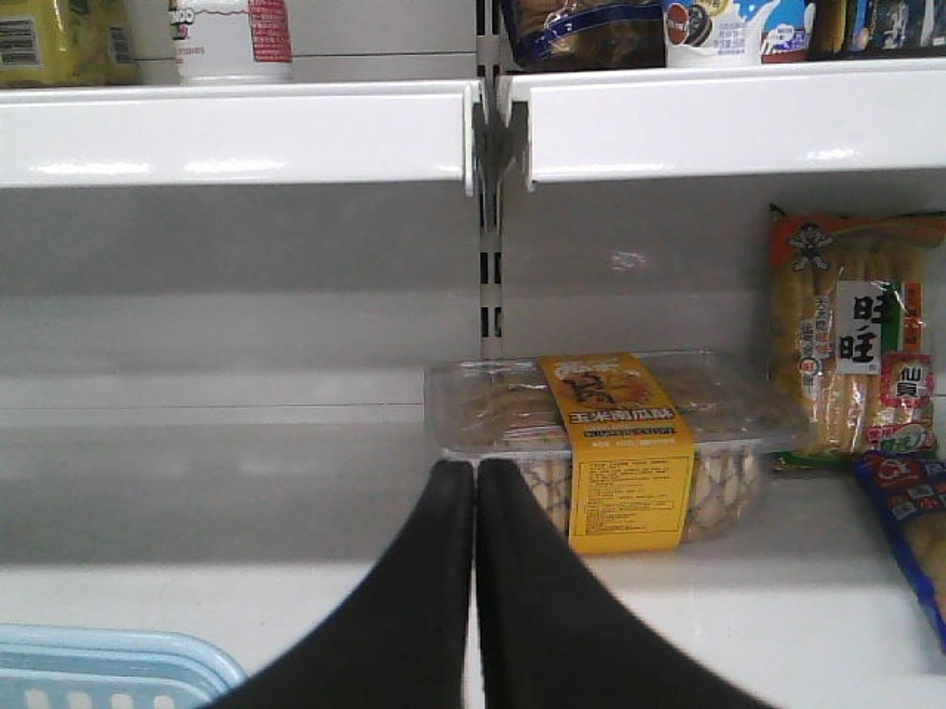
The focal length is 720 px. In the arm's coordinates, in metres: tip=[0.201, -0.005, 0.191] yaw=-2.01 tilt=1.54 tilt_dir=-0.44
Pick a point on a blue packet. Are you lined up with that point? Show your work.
Blue packet: pixel (909, 523)
Spot straight below the gripper: below the image
Offset right in the image ≈ 0.268 m
Offset up in the image ≈ 0.272 m
Image right, in the arm's axes = (cos(yaw), sin(yaw)) = (cos(-2.01), sin(-2.01)) = (-0.425, -0.905)
Image up, in the arm's axes = (-sin(yaw), cos(yaw)) = (0.905, -0.425)
Move = offset right × image right + offset up × image up = 0.268 × (-0.425, -0.905) + 0.272 × (0.905, -0.425) = (0.132, -0.358) m
New position = tip + move = (0.201, -0.005) + (0.132, -0.358) = (0.333, -0.363) m
Length of the move = √(0.132² + (-0.358)²) = 0.382 m
Lined up (within 0.02 m)? 0.382 ≥ 0.02, so no
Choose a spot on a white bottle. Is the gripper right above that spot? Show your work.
White bottle: pixel (229, 36)
Spot straight below the gripper: below the image
Offset right in the image ≈ -0.100 m
Offset up in the image ≈ 0.247 m
Image right, in the arm's axes = (cos(yaw), sin(yaw)) = (cos(-2.01), sin(-2.01)) = (-0.425, -0.905)
Image up, in the arm's axes = (-sin(yaw), cos(yaw)) = (0.905, -0.425)
Move = offset right × image right + offset up × image up = -0.100 × (-0.425, -0.905) + 0.247 × (0.905, -0.425) = (0.266, -0.014) m
New position = tip + move = (0.201, -0.005) + (0.266, -0.014) = (0.467, -0.019) m
Length of the move = √(0.266² + (-0.014)²) = 0.266 m
Lined up (within 0.02 m)? 0.266 ≥ 0.02, so no
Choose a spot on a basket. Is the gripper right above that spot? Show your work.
Basket: pixel (104, 662)
Spot straight below the gripper: below the image
Offset right in the image ≈ -0.145 m
Offset up in the image ≈ 0.114 m
Image right, in the arm's axes = (cos(yaw), sin(yaw)) = (cos(-2.01), sin(-2.01)) = (-0.425, -0.905)
Image up, in the arm's axes = (-sin(yaw), cos(yaw)) = (0.905, -0.425)
Move = offset right × image right + offset up × image up = -0.145 × (-0.425, -0.905) + 0.114 × (0.905, -0.425) = (0.165, 0.083) m
New position = tip + move = (0.201, -0.005) + (0.165, 0.083) = (0.366, 0.078) m
Length of the move = √(0.165² + 0.083²) = 0.185 m
Lined up (within 0.02 m)? 0.185 ≥ 0.02, so no
